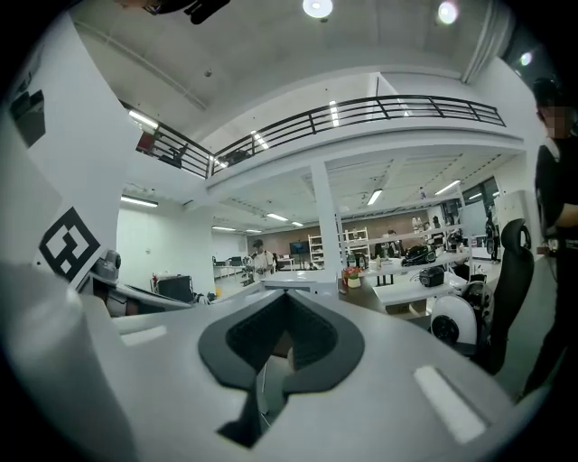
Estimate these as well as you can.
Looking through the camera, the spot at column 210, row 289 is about 3.61 m away.
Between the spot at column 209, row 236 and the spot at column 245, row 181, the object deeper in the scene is the spot at column 209, row 236.
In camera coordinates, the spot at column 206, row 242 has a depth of 3.83 m.
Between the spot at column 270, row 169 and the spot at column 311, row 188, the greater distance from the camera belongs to the spot at column 311, row 188.
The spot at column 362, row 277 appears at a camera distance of 1.32 m.
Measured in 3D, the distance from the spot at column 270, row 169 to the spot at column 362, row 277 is 1.97 m.
